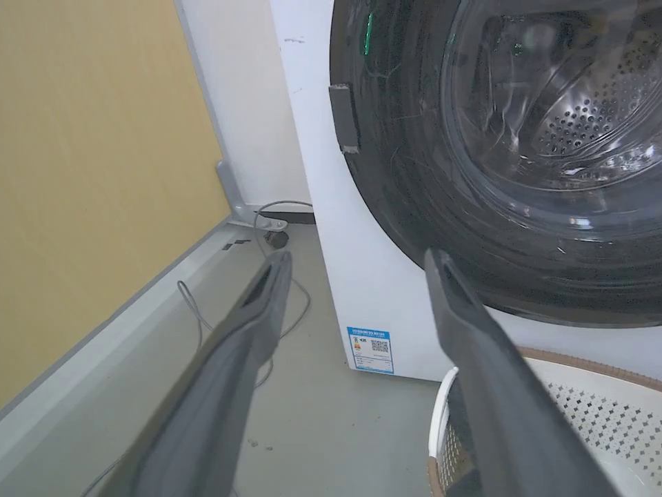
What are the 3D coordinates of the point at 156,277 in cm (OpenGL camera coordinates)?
(-44.0, -7.2, -90.4)

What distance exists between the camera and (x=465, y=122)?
32.7 cm

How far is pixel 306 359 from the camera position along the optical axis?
0.695 m

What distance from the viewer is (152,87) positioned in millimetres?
843

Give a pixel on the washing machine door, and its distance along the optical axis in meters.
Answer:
[583, 124], 0.306 meters

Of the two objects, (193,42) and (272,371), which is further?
(193,42)

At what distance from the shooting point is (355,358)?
1.920 feet

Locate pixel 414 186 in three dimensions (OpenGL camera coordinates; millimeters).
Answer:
(85, 63, -336)

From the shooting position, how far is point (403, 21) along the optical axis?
0.263m

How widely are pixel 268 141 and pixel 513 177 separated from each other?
830mm

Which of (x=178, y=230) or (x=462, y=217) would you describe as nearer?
(x=462, y=217)

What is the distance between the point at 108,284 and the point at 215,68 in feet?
2.072

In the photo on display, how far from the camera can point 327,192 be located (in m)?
0.404

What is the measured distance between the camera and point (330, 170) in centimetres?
38.3

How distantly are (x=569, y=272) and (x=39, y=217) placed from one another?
857 mm

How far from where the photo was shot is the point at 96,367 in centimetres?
78.9

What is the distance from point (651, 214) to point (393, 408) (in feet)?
1.512

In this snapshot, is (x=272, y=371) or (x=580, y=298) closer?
(x=580, y=298)
